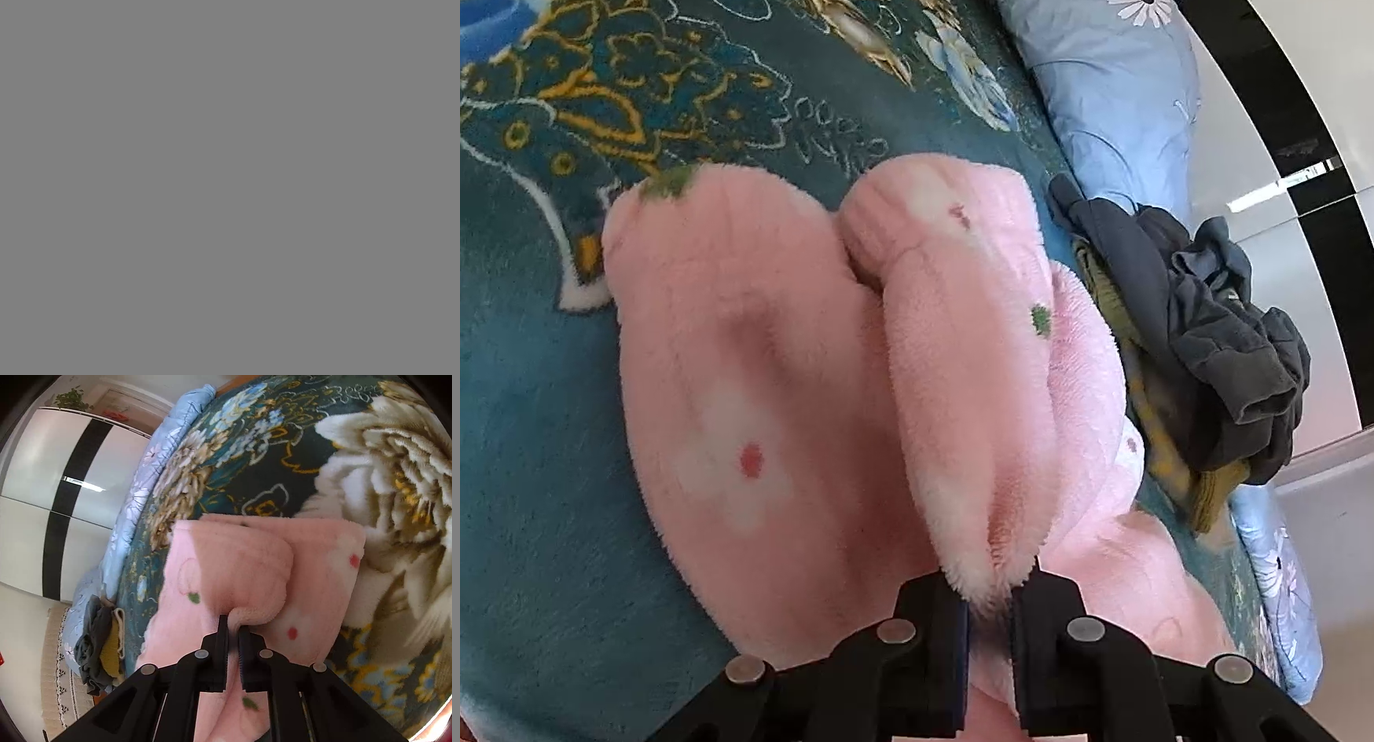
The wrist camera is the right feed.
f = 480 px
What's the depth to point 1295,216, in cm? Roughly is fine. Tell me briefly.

Point 1295,216 lies at roughly 138 cm from the camera.

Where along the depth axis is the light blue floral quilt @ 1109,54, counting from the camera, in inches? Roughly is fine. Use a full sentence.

The light blue floral quilt @ 1109,54 appears at a camera distance of 25 in.

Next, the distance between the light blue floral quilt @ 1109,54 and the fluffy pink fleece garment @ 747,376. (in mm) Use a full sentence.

Measured point to point, the light blue floral quilt @ 1109,54 and the fluffy pink fleece garment @ 747,376 are 815 mm apart.

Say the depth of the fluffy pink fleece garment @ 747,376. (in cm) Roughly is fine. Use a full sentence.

The estimated depth of the fluffy pink fleece garment @ 747,376 from the camera is 11 cm.

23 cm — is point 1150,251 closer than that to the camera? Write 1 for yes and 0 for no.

0

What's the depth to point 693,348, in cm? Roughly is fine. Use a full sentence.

From the viewpoint of this photo, point 693,348 is 11 cm away.

